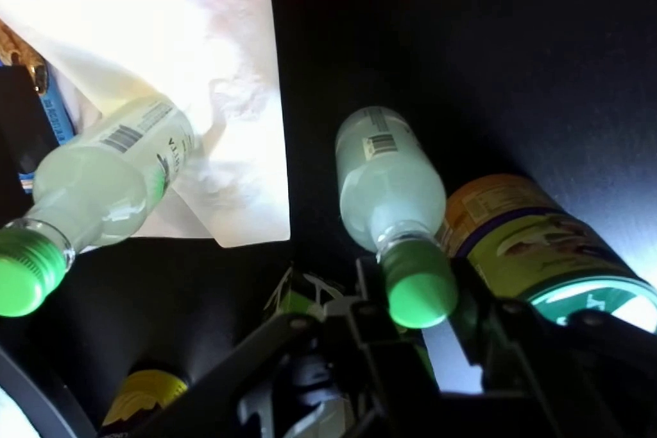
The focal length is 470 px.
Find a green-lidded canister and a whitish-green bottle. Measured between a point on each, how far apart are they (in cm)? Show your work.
Green-lidded canister: pixel (543, 261), depth ≈ 21.8 cm
Whitish-green bottle: pixel (104, 178), depth ≈ 19.8 cm
Gap in the image plane ≈ 19.7 cm
Depth gap = 21.8 - 19.8 = 2.0 cm
Distance = √(gap in the image plane² + depth gap²) = √(19.7² + 2.0²) = 19.8 cm
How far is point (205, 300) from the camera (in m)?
0.364
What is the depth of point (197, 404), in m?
0.090
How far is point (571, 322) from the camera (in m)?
0.119
